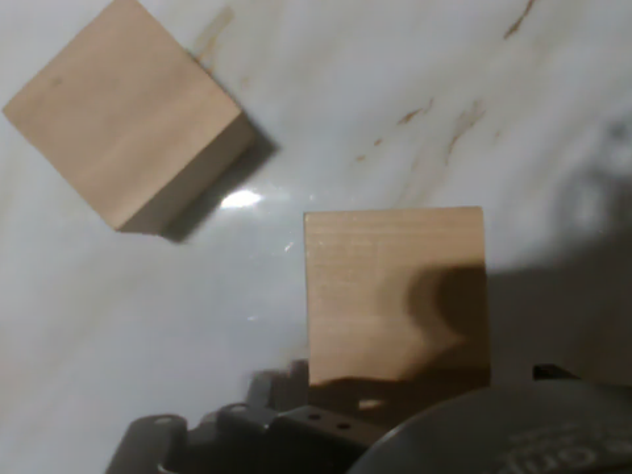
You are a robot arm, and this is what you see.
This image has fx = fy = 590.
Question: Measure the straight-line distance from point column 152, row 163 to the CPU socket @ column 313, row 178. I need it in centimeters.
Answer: Not in frame

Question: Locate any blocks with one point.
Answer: column 395, row 296

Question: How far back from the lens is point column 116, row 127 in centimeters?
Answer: 19.9 centimeters

